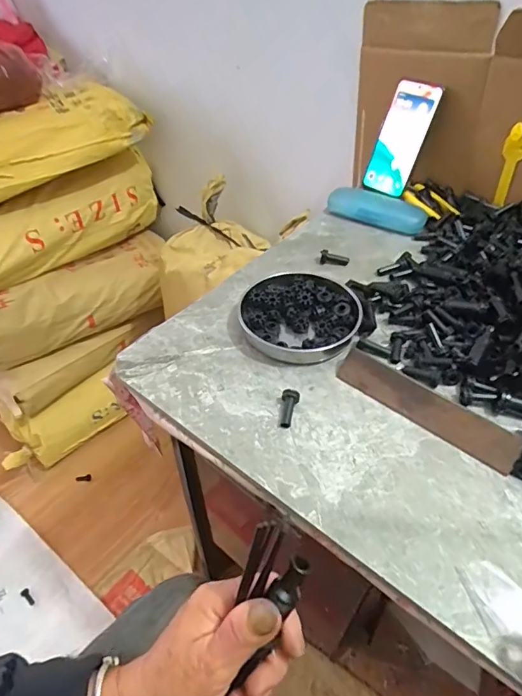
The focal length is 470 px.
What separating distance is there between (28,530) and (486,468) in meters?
1.177

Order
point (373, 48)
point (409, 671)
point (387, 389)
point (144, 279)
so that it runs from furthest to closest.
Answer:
1. point (144, 279)
2. point (409, 671)
3. point (373, 48)
4. point (387, 389)

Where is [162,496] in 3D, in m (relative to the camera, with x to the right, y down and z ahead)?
(-0.271, 0.407, 1.271)

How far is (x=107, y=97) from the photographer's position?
1061 millimetres

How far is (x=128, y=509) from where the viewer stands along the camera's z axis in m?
1.254

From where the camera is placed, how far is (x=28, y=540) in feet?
3.874

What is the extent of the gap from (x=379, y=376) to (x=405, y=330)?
0.299 feet

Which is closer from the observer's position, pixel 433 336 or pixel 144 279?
pixel 433 336

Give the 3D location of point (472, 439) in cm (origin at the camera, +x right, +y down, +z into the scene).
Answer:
(19.5, 8.5, 44.1)

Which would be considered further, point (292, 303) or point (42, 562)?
point (42, 562)

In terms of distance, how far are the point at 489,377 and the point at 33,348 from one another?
100.9cm

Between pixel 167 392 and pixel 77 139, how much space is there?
30.78 inches

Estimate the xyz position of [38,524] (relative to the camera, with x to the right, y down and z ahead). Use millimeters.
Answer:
(-592, 470, 1225)

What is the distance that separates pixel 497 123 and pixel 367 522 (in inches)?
24.30

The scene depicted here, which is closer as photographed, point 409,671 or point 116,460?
point 409,671

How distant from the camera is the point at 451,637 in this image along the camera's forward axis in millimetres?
352

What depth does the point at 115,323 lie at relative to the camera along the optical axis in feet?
4.135

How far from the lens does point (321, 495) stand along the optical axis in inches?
16.30

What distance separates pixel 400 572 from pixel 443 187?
25.15 inches

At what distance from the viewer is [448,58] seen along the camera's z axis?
2.299ft

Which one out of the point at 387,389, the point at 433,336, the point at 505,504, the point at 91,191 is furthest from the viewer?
the point at 91,191

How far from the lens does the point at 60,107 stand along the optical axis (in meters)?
1.051

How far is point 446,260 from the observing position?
2.074ft
